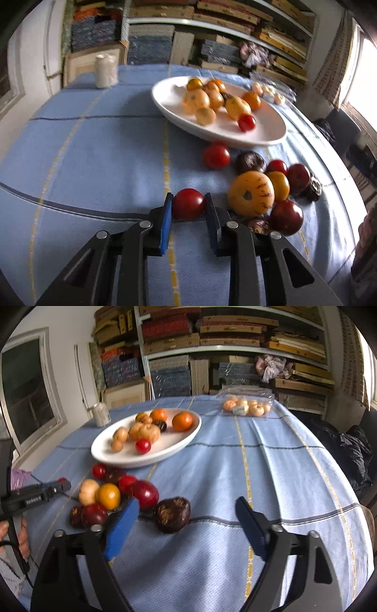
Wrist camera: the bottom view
Input: delta depth the point at (196, 492) vs the dark mangosteen at (172, 514)? Measure in cm.
Output: My estimate is 4.5cm.
Input: What's the z-distance of the point at (218, 554) from the camera? Measure in cm.
Output: The point at (218, 554) sits about 12.4cm away.
Input: Am I right that the point at (195, 394) is closer to the camera than the point at (235, 464), or not? (yes/no)
Output: no
Input: How far is the dark mangosteen at (172, 514) from the point at (120, 453)? Measure in cm.
Output: roughly 19.7cm
Input: What is the true 3D distance from the point at (218, 554) to the point at (196, 492)? Measure in cm.
Output: Looks like 9.3cm.
